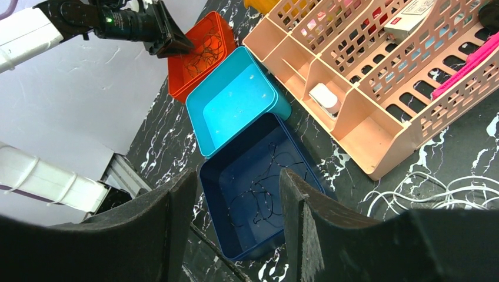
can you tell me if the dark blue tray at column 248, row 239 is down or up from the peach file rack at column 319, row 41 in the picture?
Down.
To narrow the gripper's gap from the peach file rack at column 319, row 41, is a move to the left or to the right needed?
Right.
